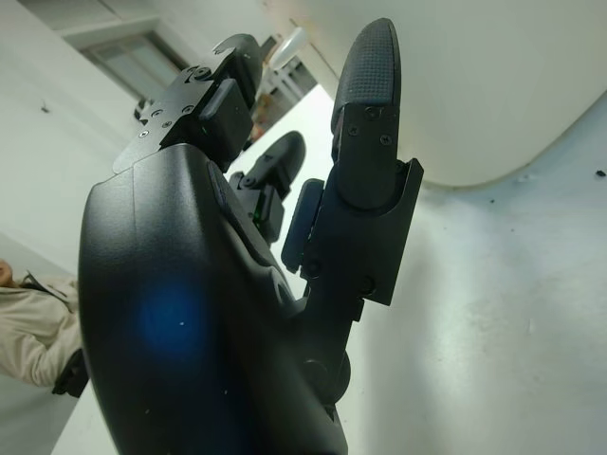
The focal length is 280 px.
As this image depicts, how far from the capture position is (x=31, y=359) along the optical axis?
2.521ft
